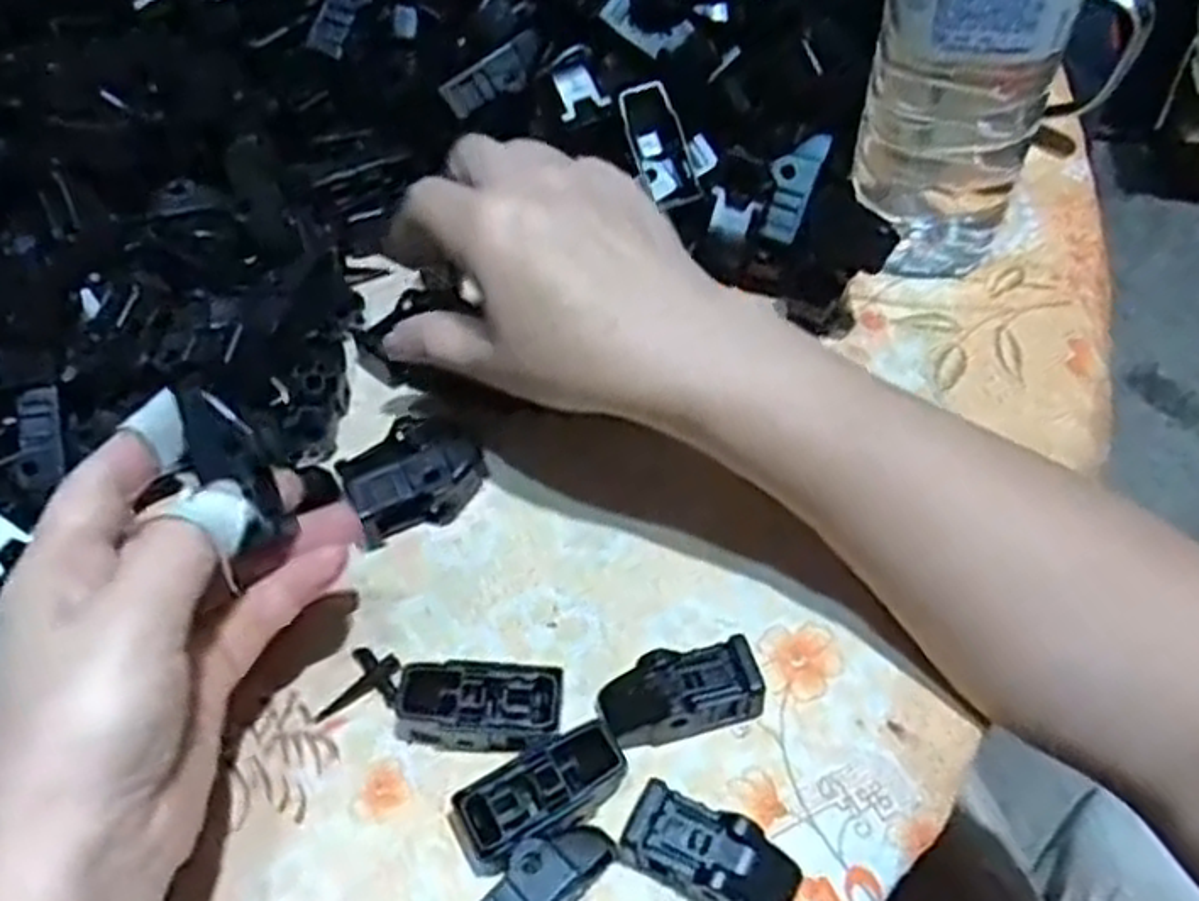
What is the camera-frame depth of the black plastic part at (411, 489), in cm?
37.9
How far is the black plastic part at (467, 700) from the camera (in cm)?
33.1
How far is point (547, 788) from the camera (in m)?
0.30
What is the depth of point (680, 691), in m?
0.32
